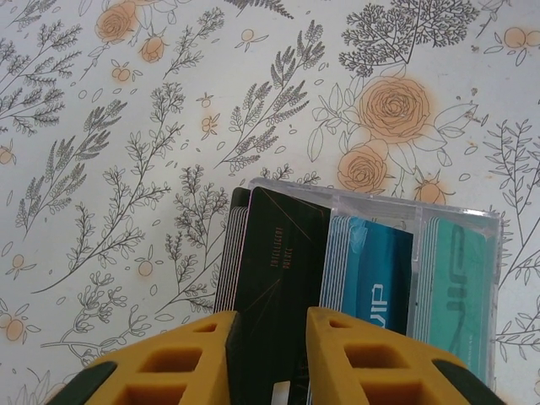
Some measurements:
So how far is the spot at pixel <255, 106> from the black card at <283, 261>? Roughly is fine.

12cm

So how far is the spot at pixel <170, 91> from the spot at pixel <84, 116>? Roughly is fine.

6cm

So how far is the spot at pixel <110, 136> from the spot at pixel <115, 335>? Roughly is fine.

13cm

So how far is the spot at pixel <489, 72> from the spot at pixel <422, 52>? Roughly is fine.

4cm

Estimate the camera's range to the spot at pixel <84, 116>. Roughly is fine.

22cm

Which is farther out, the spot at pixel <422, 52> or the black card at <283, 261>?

the spot at pixel <422, 52>

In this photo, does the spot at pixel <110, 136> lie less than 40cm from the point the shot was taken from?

yes

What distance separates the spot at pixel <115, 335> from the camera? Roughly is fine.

20cm

